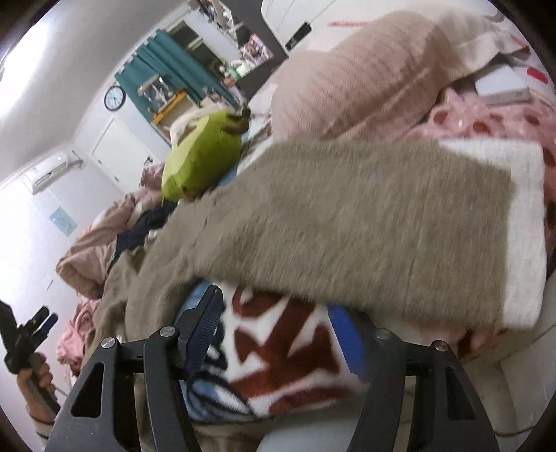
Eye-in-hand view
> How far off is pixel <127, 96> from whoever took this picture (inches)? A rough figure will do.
about 85 in
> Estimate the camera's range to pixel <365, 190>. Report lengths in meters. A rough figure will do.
about 0.13 m
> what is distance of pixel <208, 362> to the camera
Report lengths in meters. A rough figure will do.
about 0.16 m
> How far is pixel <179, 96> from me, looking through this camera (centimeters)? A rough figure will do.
about 221 cm
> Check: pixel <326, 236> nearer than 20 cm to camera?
yes
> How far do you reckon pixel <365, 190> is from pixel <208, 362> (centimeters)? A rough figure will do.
about 18 cm
